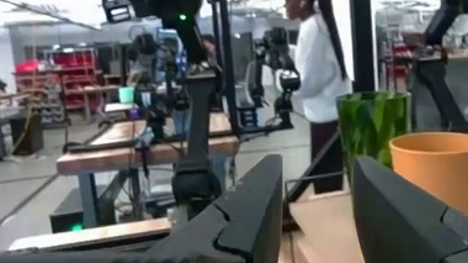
Distance, please: fingertips to the orange cup. Give it in metres. Use a full sentence.
The orange cup is located 0.261 m from the end effector's fingertips.

Report the depth value at the green tumbler. Give it in metres. Use a full sentence.
The z-distance from the camera to the green tumbler is 0.465 m.

How far is the green tumbler laterally from where the fingertips are in metres? Use a full sentence.
The side-to-side move that centers the gripper on the green tumbler is 0.089 m to the right.

